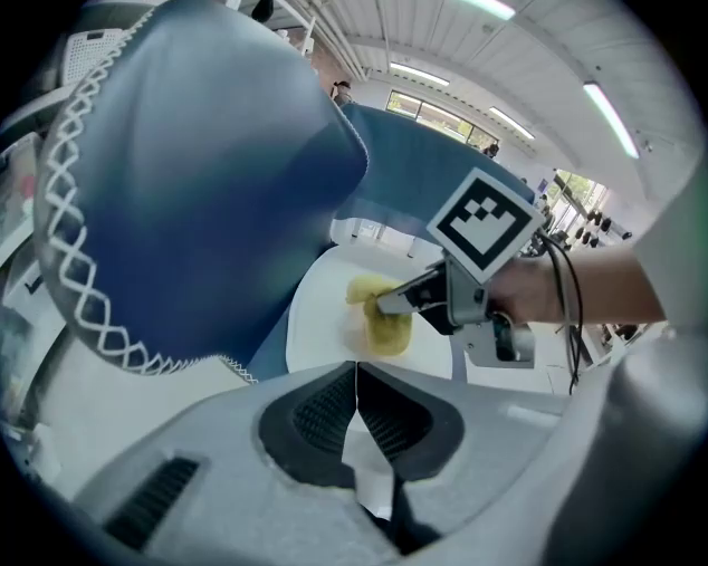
Report the point-to-point distance between the seat at column 322, row 333 and the point at column 376, row 162. (in cm) Roughly is fine. Answer in JSON.
Answer: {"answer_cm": 45}
Compute the depth of the cloth at column 383, row 329 in camera coordinates. (in cm) Roughly is fine. Answer in JSON.
Answer: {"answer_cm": 22}
how far between the cloth at column 383, row 329 and the point at column 335, row 355
(in cm) Roughly is fine. Answer in JSON.
Answer: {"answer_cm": 8}
